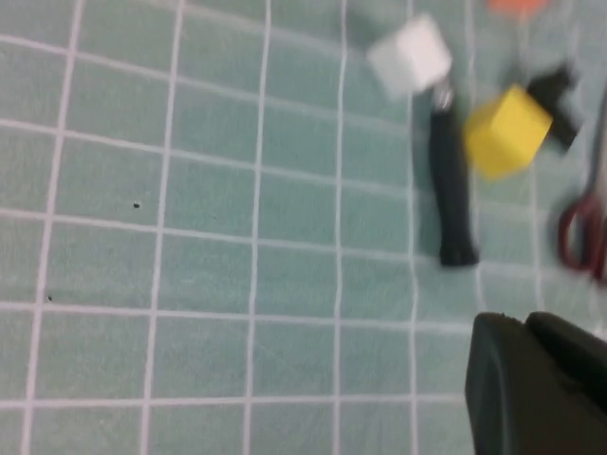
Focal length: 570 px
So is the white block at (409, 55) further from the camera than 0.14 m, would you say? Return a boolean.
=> true
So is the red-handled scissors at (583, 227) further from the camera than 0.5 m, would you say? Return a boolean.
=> false
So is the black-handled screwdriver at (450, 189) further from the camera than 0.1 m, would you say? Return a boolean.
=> true
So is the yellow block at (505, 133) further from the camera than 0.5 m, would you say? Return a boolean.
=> false
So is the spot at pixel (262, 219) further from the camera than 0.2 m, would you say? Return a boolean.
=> true
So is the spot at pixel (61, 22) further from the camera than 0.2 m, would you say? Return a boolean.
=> true
